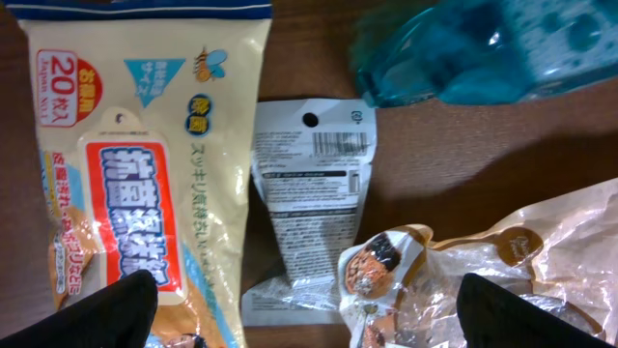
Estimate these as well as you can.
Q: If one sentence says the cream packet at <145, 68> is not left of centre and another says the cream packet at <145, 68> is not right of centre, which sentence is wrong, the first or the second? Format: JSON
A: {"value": "the first"}
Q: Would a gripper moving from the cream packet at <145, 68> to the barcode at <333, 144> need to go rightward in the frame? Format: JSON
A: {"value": "yes"}
